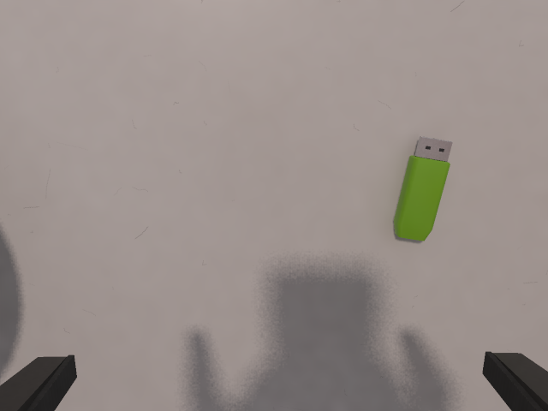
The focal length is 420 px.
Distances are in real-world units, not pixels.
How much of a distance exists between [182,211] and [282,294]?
0.063m

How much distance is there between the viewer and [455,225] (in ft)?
0.654

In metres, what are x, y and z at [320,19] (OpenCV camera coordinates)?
(0.020, -0.078, 0.175)

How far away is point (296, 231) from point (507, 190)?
100 millimetres

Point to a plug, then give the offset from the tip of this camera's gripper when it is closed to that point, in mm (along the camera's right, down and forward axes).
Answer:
(422,188), offset (64, -43, 90)

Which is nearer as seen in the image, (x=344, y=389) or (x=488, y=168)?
(x=488, y=168)

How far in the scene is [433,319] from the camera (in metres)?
0.212

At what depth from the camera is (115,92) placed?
0.591 feet

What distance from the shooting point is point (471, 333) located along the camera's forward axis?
21.4 centimetres

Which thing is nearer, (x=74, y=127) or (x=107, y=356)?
(x=74, y=127)

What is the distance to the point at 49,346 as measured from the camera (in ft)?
0.688

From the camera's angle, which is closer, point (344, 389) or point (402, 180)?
point (402, 180)

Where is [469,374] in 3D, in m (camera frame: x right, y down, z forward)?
(0.103, 0.089, 0.220)

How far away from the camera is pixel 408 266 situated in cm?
20.4

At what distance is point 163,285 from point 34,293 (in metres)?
0.062

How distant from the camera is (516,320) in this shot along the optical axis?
21.3cm

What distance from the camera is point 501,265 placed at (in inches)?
8.08

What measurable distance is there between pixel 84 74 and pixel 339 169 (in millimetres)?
118
